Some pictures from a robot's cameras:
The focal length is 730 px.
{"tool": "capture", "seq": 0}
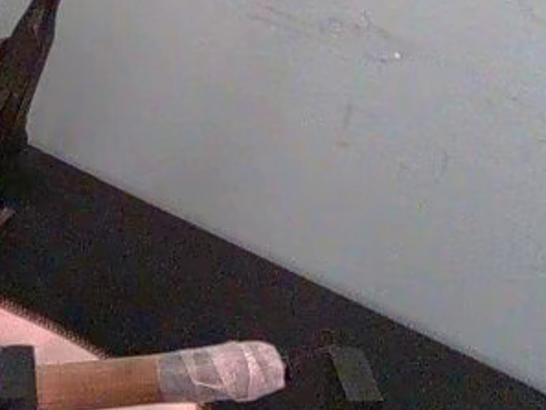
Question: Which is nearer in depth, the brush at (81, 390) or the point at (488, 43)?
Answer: The brush at (81, 390)

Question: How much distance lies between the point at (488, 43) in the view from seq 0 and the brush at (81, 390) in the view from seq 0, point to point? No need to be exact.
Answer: 316 mm

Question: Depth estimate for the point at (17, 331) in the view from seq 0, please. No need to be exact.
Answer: 327 mm

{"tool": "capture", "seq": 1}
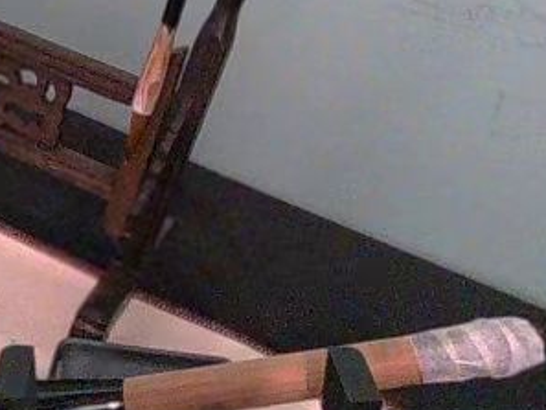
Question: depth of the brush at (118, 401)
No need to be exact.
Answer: 200 mm

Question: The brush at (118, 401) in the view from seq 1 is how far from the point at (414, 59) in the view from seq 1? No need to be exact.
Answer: 304 mm

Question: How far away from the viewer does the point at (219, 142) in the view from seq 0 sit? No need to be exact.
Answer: 460 mm

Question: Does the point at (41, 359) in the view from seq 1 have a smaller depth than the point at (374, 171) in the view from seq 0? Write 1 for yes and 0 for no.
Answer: 1

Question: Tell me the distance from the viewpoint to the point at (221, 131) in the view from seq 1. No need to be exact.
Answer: 479 mm

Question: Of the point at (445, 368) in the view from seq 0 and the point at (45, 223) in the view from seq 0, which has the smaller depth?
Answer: The point at (45, 223) in the view from seq 0

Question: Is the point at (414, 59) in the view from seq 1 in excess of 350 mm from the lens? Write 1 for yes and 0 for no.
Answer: 1

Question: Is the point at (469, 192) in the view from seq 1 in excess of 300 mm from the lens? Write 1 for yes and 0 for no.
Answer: 1

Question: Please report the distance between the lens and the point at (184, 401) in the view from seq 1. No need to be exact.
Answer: 201 mm

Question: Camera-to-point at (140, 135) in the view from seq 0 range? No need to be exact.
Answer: 464 mm

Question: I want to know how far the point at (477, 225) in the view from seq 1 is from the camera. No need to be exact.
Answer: 479 mm

